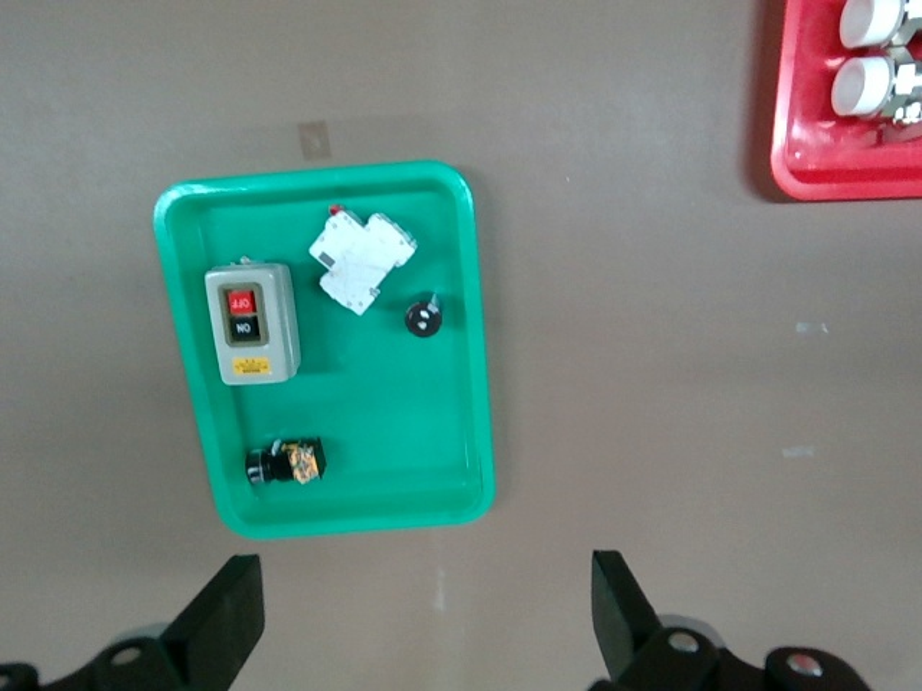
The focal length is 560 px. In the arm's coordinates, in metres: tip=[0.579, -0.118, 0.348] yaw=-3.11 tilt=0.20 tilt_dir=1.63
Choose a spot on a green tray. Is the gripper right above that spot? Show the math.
Green tray: pixel (395, 402)
Where the gripper would land: (451, 310)
Error right in the image ≈ -0.056 m
Error up in the image ≈ -0.087 m
Image right, in the arm's axes = (cos(yaw), sin(yaw)) = (cos(-3.11), sin(-3.11)) = (-1.000, -0.032)
Image up, in the arm's axes = (-sin(yaw), cos(yaw)) = (0.032, -1.000)
Move = error right × image right + error up × image up = -0.056 × (-1.000, -0.032) + (-0.087) × (0.032, -1.000) = (0.053, 0.089) m
Goal = tip + move = (0.579, -0.118) + (0.053, 0.089) = (0.632, -0.029) m
Length of the move = √(0.053² + 0.089²) = 0.104 m
Lined up (within 0.02 m)? 0.104 ≥ 0.02, so no
